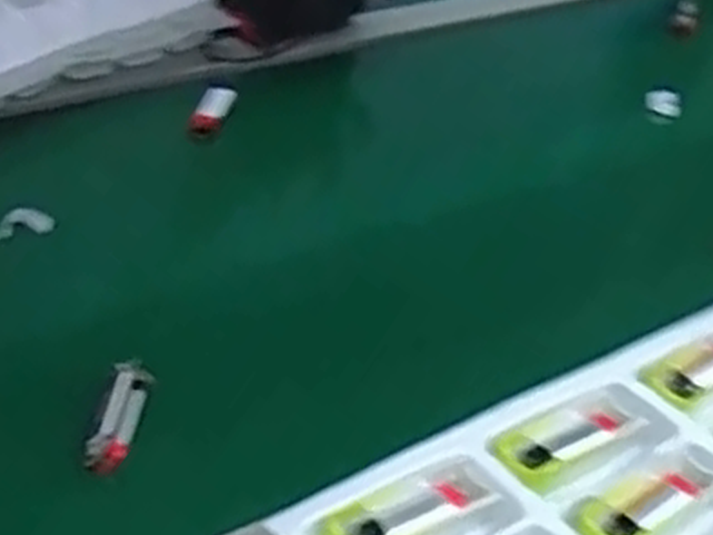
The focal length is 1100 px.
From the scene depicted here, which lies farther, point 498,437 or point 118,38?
point 118,38

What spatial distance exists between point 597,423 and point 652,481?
39 mm

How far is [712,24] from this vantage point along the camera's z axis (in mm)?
1351

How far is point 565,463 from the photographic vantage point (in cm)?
54.0

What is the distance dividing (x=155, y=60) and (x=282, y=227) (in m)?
0.213

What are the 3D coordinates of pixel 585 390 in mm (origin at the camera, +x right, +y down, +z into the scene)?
(117, 64, 584)

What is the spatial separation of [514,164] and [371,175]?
213 millimetres

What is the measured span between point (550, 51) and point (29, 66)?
1.859ft

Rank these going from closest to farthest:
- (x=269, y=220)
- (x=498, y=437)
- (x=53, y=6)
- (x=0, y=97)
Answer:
(x=498, y=437), (x=0, y=97), (x=53, y=6), (x=269, y=220)

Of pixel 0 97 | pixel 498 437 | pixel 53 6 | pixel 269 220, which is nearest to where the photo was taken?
pixel 498 437

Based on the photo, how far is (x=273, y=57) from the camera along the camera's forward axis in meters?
0.901

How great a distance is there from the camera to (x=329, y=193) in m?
1.006

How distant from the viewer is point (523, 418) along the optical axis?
1.835 ft

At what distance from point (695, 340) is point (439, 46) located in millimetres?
464

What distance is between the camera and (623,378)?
0.599m

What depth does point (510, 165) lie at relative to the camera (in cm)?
118.3

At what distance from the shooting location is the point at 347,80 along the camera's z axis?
3.182 ft

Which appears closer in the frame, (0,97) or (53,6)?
(0,97)

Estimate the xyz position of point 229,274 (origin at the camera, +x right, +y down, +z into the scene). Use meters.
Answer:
(-0.114, 0.006, 0.981)

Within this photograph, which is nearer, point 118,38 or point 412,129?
point 118,38

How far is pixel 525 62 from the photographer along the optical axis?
1.109m

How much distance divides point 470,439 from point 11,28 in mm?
477

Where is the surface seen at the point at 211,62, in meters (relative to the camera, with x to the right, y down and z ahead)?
(-0.116, -0.164, 0.876)
